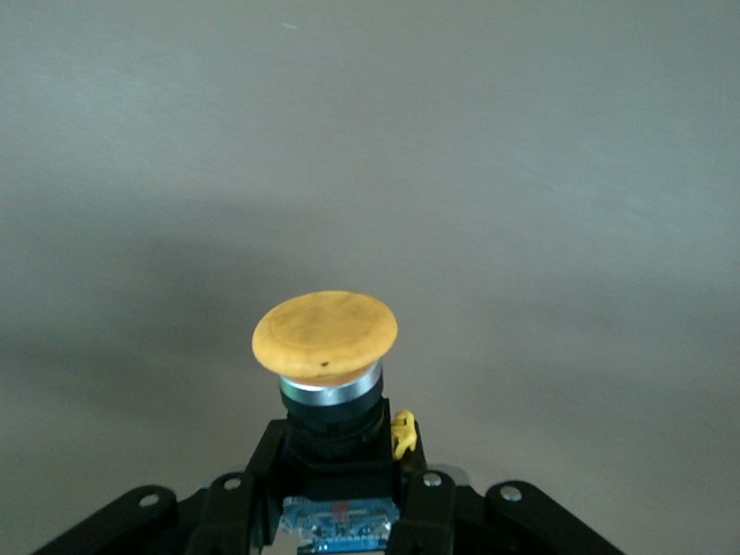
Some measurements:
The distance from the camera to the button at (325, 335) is 122 millimeters.
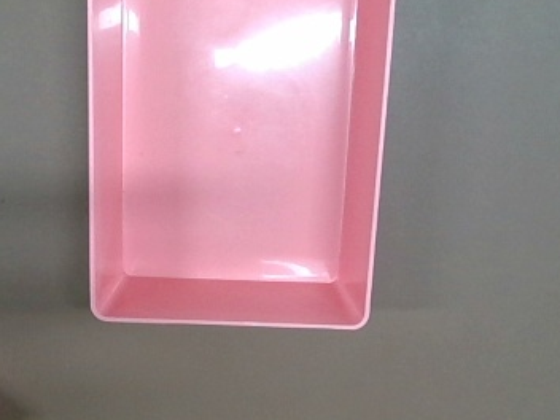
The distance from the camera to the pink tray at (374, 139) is 525 millimeters.
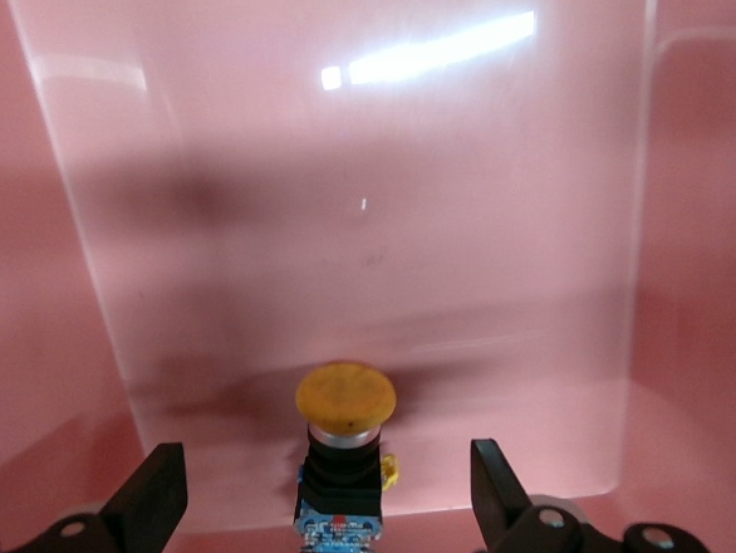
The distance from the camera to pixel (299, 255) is 191 millimeters.
